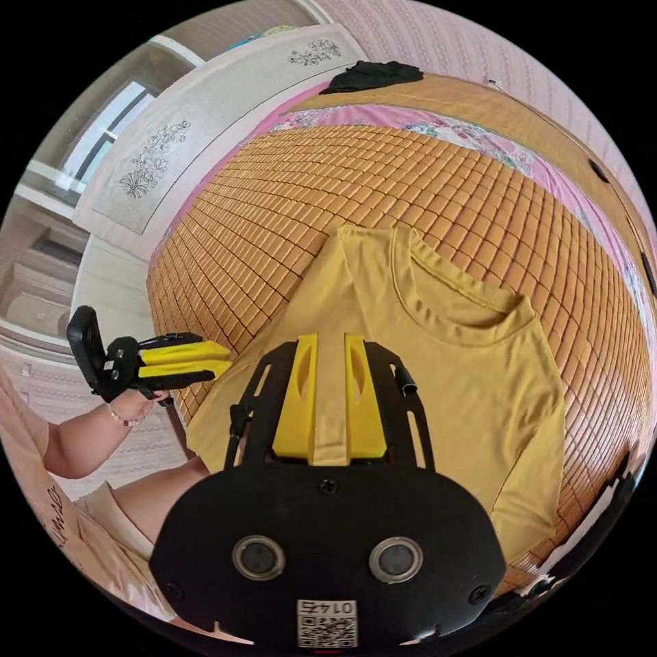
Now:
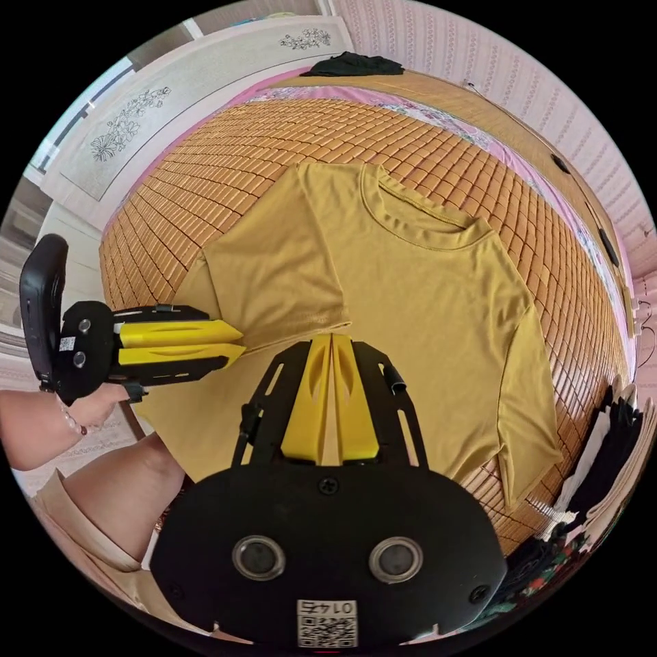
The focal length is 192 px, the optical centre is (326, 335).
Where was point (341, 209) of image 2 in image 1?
[370, 294]
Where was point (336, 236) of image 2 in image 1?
[363, 329]
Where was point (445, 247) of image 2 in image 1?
[478, 343]
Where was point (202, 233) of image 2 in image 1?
[240, 304]
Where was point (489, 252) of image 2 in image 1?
[527, 344]
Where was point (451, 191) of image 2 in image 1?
[494, 256]
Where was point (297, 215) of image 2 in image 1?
[326, 299]
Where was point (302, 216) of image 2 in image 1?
[330, 301]
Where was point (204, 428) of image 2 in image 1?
hidden
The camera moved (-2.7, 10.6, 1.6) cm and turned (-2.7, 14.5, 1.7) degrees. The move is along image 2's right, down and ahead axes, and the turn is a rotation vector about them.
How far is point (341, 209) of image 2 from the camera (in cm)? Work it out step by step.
Same point in image 1: (370, 294)
Lens distortion: too large to triangulate
Estimated depth ≈ 23.1 cm
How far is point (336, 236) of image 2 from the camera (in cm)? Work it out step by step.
Same point in image 1: (363, 329)
Lens distortion: too large to triangulate
Estimated depth ≈ 22.6 cm
